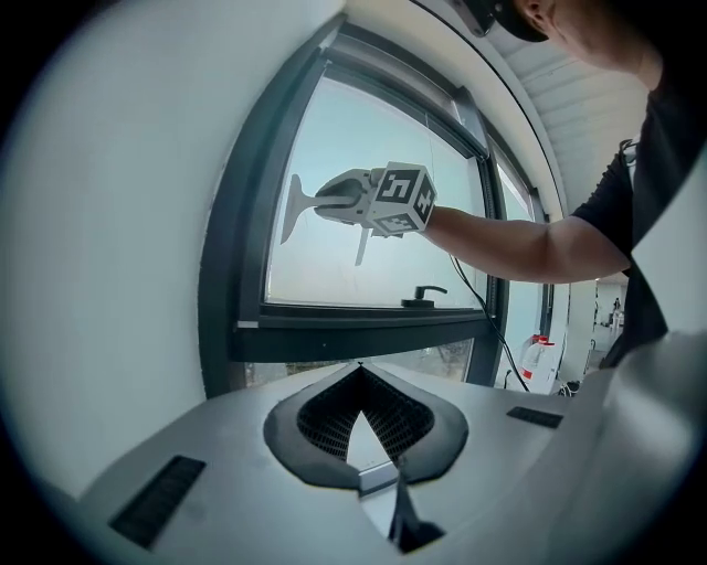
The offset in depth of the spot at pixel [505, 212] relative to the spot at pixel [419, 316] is 0.162 meters.
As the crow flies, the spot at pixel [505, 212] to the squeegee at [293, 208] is 0.876 meters.
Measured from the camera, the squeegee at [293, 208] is 0.302 meters away.
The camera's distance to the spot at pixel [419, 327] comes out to 0.411 meters.
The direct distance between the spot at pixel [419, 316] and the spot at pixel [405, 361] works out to 0.176 meters.
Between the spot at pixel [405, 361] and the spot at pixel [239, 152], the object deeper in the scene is the spot at pixel [405, 361].
